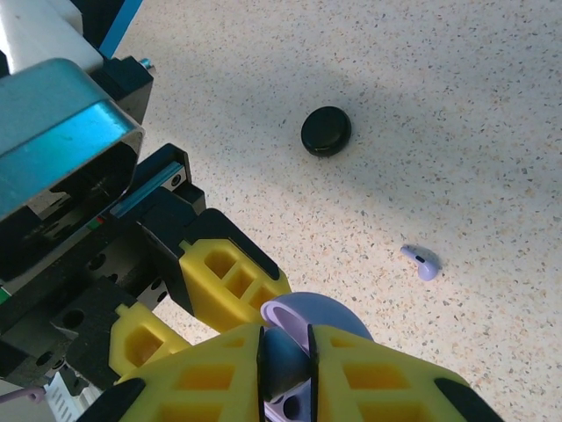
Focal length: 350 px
Q1. Is pixel [504, 49] nearer to the point the photo was taken from than pixel [222, 137]?
A1. yes

Q2. How far is pixel [338, 359] away from pixel [496, 134]? In cm, please. No need to be exact.
A2. 27 cm

Q3. How far away does pixel [496, 134] sit from the point where this was shot? In cm, please. No need to be exact.
A3. 27 cm

Q4. Figure out the depth difference between pixel [306, 265] and the closer pixel [338, 359]
In cm, please. No need to be exact.
A4. 25 cm

Q5. How far does pixel [504, 49] sit from pixel [464, 345]? In cm, please. No need to be exact.
A5. 24 cm

